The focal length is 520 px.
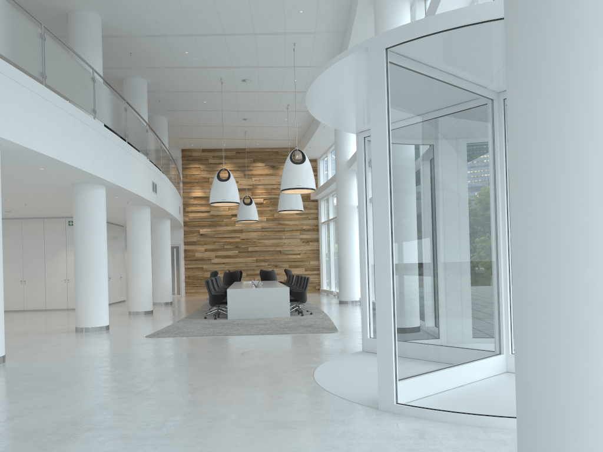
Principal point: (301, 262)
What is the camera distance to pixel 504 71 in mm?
3886

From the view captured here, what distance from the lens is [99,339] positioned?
9638 mm

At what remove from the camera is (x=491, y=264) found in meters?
3.92

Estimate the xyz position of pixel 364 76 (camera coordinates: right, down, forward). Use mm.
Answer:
(626, -1856, 5210)

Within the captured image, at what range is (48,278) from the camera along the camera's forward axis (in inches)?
679

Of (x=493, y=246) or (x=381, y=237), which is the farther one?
(x=381, y=237)

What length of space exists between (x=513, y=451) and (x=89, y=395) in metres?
3.98

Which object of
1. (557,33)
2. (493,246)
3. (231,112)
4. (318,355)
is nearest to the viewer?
(557,33)

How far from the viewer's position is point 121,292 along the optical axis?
2085 cm

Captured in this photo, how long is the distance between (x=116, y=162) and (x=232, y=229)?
1262cm

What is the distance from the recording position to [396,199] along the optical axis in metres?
4.34

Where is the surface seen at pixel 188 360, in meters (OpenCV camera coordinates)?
(-1.54, 1.34, 7.14)

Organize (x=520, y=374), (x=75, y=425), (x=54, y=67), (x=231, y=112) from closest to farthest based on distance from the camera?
1. (x=520, y=374)
2. (x=75, y=425)
3. (x=54, y=67)
4. (x=231, y=112)

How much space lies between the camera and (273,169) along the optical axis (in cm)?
2393

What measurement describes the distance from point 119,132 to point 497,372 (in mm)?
10179

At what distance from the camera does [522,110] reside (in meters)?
2.25

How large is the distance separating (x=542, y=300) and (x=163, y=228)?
57.1 ft

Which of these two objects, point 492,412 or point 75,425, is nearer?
point 492,412

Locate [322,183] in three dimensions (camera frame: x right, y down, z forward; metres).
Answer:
(0.95, -3.59, 23.74)

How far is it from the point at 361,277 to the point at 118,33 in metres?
8.70

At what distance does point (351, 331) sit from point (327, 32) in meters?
7.09

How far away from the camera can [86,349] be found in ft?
27.5
